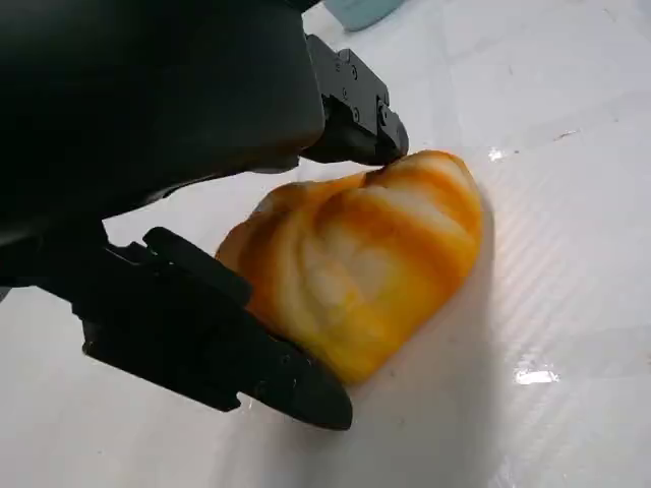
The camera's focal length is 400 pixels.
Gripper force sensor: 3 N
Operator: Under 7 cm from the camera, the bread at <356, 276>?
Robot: no
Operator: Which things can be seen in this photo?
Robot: A black gripper, a bread-like item with golden-brown and white colouring, a white surface and part of a pale blue-green object at the top.
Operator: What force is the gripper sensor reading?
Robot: 3 N
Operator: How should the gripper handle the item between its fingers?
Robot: Hold it gently so that it isn't squashed or torn.
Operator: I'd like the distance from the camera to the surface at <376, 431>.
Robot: 12.5 cm
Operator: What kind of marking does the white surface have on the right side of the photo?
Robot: Faint diagonal stripes
